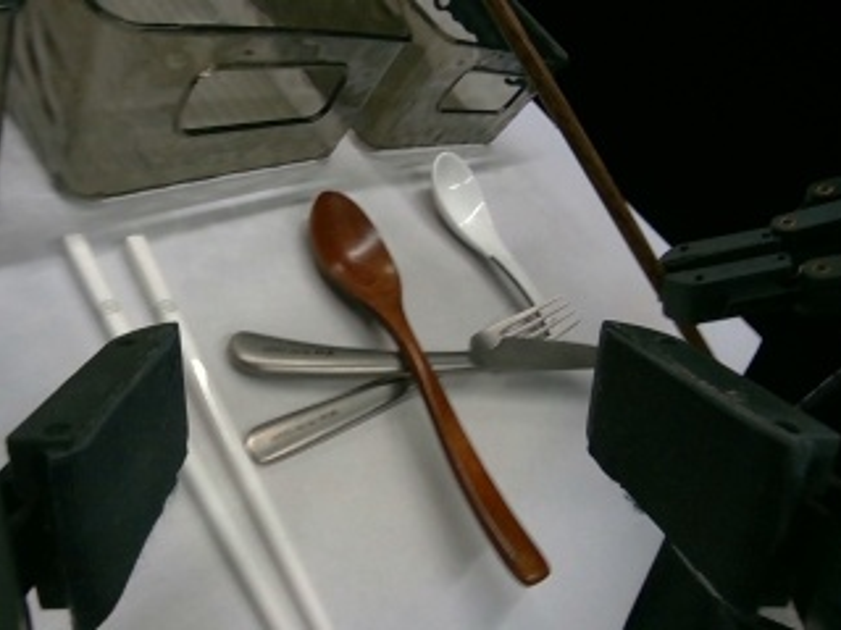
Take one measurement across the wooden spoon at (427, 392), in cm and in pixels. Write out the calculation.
Real size ~ 17.8 cm
Edges: (318, 195), (532, 581)
Size in the image = sqrt((532 - 318)**2 + (581 - 195)**2) = 441 px
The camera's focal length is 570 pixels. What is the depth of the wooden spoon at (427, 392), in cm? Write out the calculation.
Distance = focal length * real size / size in the image = 570 * 17.8 / 441 = 23.0 cm
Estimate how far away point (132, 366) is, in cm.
8.1
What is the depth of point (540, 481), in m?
0.255
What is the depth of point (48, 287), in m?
0.188
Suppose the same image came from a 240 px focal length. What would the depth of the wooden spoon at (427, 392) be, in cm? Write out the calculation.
Distance = focal length * real size / size in the image = 240 * 17.8 / 441 = 9.7 cm
